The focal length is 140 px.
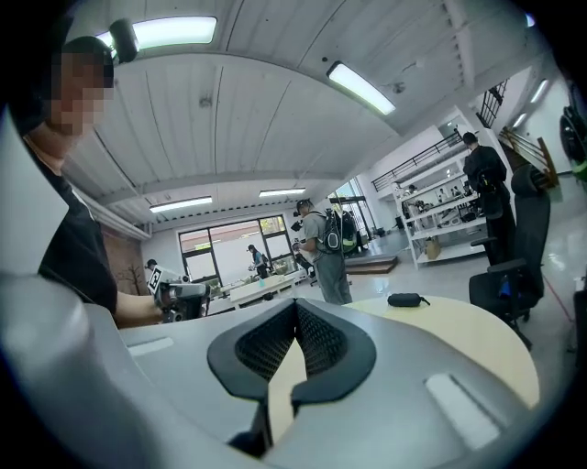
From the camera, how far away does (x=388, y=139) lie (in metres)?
2.505

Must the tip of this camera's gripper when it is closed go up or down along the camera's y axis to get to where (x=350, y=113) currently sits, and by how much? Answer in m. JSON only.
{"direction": "up", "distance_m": 1.917}

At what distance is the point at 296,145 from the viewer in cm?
227.0

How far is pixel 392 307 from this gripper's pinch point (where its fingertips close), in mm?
761

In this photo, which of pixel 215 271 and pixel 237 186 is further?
pixel 215 271

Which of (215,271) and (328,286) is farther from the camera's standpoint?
(215,271)

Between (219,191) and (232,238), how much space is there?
1.843 meters

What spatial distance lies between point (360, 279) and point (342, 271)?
6.632ft

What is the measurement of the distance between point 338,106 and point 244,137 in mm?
1468

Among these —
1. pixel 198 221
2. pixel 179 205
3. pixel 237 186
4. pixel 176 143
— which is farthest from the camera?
pixel 198 221

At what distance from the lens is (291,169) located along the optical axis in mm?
3074

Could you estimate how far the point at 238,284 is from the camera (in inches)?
150.86

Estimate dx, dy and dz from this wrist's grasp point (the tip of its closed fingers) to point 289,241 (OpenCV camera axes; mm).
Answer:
(-172, 346, 5051)

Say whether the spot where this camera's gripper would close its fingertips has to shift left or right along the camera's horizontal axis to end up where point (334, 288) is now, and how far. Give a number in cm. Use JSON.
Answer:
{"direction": "right", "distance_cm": 45.8}

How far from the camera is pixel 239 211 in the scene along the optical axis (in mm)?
4279

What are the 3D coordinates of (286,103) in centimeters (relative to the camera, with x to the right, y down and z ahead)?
(-9.5, -162.1, 138.6)

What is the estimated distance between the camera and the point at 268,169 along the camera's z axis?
2763 millimetres

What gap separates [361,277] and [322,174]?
287.0cm

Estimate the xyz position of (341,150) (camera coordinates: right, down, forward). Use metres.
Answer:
(1.054, -1.781, 2.741)

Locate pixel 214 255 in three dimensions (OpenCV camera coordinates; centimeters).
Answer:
(-250.4, 76.6, 396.0)

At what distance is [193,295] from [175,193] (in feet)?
10.267

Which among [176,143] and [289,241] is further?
[289,241]

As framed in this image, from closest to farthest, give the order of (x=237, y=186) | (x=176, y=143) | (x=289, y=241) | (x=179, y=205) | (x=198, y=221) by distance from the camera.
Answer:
(x=176, y=143), (x=179, y=205), (x=237, y=186), (x=198, y=221), (x=289, y=241)

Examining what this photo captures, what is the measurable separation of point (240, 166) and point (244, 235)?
2.658 metres

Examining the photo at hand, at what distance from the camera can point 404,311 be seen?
0.490m

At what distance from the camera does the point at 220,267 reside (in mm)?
3976

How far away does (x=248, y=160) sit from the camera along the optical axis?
2.297 metres
